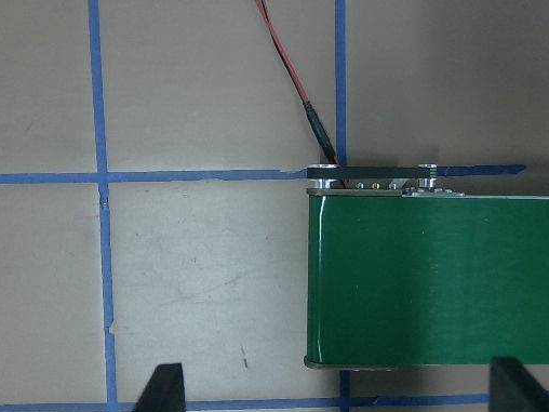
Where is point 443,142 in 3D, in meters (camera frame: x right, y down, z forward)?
(0.170, -0.064, 0.496)

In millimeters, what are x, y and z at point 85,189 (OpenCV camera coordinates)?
(-188, -16, 508)

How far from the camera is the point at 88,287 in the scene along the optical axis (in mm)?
519

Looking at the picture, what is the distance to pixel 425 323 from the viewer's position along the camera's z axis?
44.0 centimetres

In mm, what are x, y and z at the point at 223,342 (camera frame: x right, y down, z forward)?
(-53, 140, 522)

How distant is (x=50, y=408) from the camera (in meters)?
0.53

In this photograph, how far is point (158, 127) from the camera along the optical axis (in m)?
0.50

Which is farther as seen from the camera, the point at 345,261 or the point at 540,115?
the point at 540,115

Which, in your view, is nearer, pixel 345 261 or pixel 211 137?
pixel 345 261

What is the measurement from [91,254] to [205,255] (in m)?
0.12

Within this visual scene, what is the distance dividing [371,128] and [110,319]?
0.33 meters

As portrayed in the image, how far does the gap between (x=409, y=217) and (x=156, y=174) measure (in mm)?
249

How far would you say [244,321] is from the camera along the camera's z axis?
1.704 feet

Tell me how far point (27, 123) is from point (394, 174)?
0.36 metres

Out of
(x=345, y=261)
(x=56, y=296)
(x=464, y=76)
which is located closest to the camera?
(x=345, y=261)

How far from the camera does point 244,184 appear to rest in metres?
0.50

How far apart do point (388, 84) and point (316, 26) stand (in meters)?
0.09

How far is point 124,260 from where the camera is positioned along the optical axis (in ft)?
1.69

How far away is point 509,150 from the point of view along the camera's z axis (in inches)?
19.50

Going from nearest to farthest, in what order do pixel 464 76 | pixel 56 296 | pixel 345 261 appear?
pixel 345 261 < pixel 464 76 < pixel 56 296

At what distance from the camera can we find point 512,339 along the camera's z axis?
440mm

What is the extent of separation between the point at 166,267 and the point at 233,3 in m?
0.27
